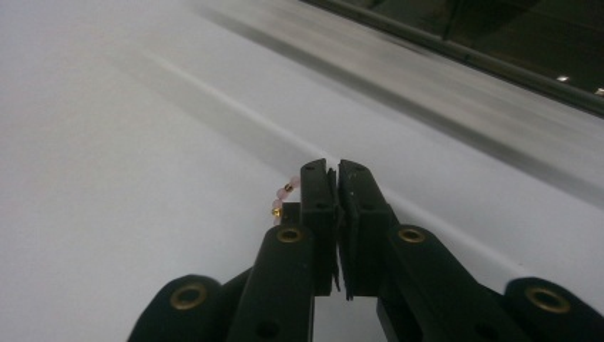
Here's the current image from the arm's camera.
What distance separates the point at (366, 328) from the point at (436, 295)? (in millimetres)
They're about 76 mm apart.
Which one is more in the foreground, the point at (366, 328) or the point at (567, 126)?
It looks like the point at (366, 328) is nearer.
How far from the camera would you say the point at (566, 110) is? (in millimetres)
Roughly 164 mm from the viewpoint.
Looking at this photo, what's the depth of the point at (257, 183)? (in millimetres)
That's 152 mm.
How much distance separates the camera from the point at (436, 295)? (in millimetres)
It's roughly 52 mm from the lens.
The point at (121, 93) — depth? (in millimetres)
Maybe 187 mm.
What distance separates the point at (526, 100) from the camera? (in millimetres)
I'd say 169 mm.
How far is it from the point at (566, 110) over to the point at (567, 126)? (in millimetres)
My estimate is 11 mm.
